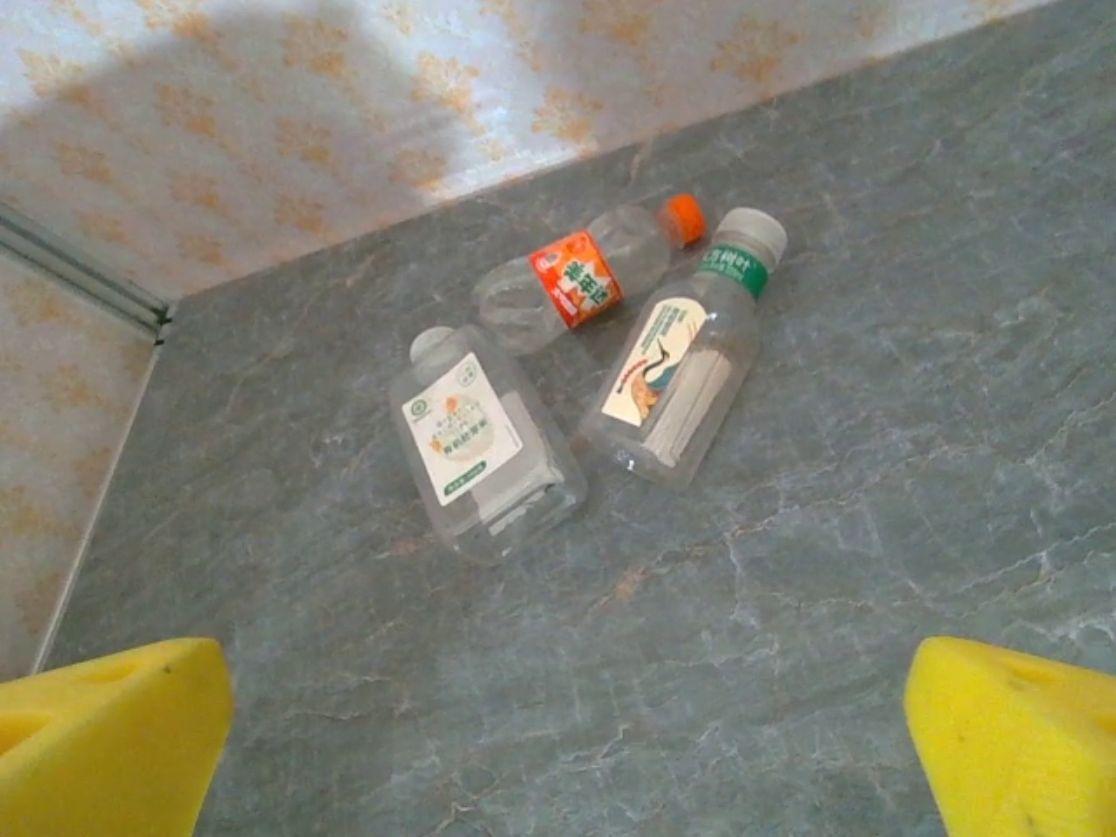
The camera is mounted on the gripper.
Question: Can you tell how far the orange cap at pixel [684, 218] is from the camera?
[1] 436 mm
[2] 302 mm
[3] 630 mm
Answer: 1

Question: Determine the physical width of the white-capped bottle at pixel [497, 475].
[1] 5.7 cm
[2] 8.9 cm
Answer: 2

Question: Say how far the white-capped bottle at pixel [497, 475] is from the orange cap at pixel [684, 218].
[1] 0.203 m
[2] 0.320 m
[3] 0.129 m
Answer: 1

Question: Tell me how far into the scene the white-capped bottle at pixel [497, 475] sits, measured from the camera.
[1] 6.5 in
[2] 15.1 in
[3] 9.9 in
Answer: 2

